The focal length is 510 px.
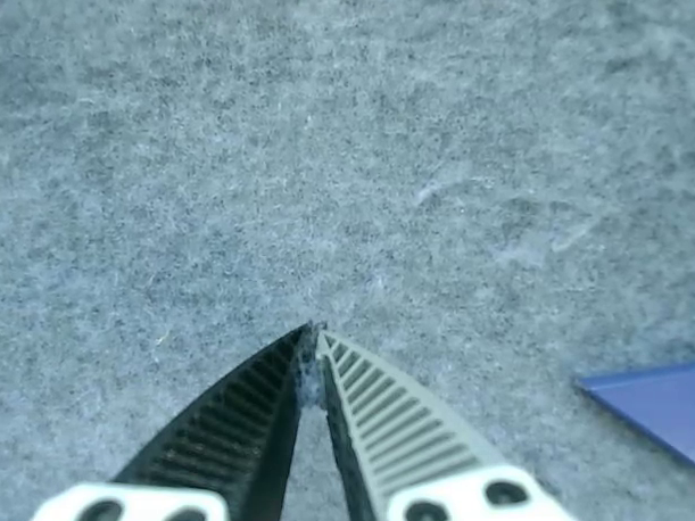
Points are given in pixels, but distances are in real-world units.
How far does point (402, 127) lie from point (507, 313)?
0.194 feet

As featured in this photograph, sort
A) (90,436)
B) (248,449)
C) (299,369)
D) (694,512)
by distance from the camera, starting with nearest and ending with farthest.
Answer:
(248,449), (299,369), (694,512), (90,436)

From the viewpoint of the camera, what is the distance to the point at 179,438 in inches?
3.46

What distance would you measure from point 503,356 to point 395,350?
0.030 meters

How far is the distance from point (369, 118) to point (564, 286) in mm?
71

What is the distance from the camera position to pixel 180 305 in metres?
0.154

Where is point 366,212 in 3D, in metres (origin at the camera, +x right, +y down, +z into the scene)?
(0.005, -0.014, 0.145)

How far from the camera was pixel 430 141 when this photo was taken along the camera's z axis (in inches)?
5.59

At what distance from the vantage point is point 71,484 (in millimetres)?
163

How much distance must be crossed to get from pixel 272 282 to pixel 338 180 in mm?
35

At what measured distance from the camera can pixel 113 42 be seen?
150 millimetres

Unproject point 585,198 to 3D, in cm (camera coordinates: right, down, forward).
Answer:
(6.3, -1.7, 13.8)

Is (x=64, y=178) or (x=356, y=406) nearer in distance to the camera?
(x=356, y=406)

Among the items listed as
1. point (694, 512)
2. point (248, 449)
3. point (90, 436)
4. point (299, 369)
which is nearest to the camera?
point (248, 449)

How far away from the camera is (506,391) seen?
14.4 cm

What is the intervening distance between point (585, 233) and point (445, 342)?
4.8 centimetres

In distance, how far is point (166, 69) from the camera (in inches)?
5.87

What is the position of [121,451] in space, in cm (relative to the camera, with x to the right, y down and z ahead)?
(-7.0, 5.9, 16.0)

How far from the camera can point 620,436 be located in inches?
5.57

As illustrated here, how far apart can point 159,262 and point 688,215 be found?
5.79 inches

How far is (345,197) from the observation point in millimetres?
146

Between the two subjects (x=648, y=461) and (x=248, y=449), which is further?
(x=648, y=461)

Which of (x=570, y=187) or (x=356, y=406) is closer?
(x=356, y=406)
